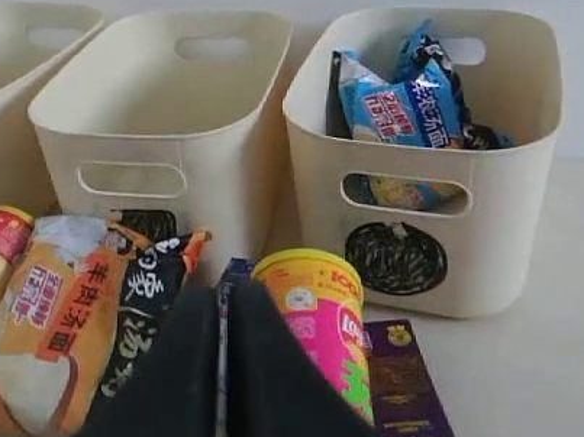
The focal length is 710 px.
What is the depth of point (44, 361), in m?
0.453
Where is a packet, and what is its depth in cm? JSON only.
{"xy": [26, 387], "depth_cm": 44.1}
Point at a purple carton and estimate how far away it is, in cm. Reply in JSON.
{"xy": [410, 417], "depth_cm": 40.1}
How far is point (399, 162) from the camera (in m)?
0.439
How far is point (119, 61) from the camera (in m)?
0.686
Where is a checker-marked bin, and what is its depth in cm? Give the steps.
Location: (452, 261)
Edge pixels: (292, 156), (548, 166)
Apparent size = sqrt((548 - 292)^2 + (166 - 156)^2) = 256 px
Real size: about 15.9 cm
Distance = focal length * real size / apparent size = 710 * 15.9 / 256 = 44.1 cm
